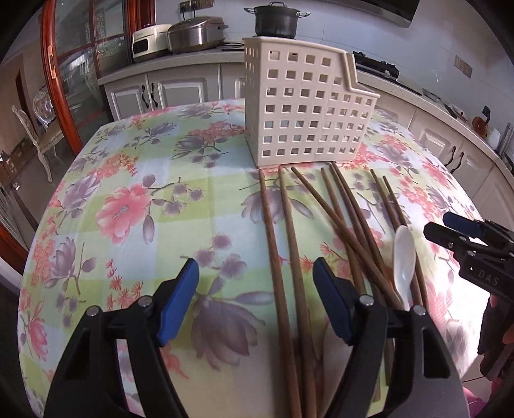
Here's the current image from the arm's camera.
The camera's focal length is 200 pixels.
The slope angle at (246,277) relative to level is 0 degrees.
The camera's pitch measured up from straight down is 40 degrees.
